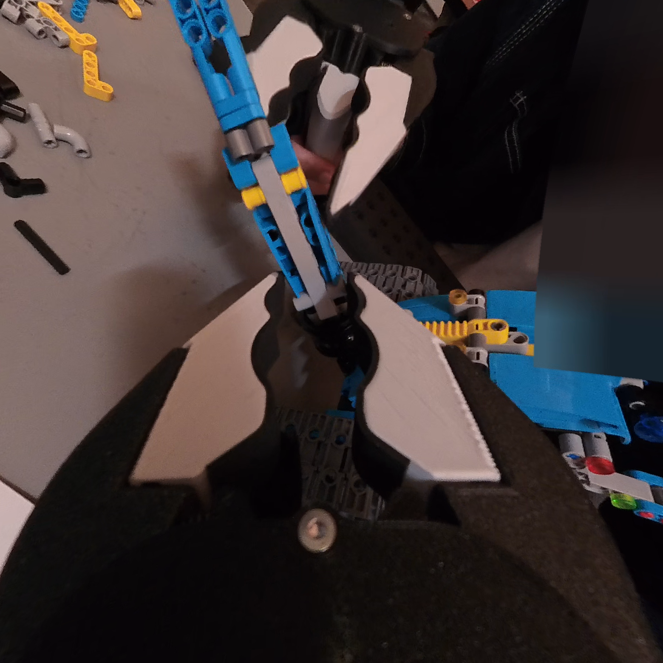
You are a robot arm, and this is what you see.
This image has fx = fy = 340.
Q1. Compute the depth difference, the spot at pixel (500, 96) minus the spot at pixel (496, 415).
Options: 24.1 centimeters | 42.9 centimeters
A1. 24.1 centimeters

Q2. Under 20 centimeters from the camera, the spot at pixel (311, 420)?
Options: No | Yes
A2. Yes

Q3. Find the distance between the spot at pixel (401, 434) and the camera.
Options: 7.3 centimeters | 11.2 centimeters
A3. 7.3 centimeters

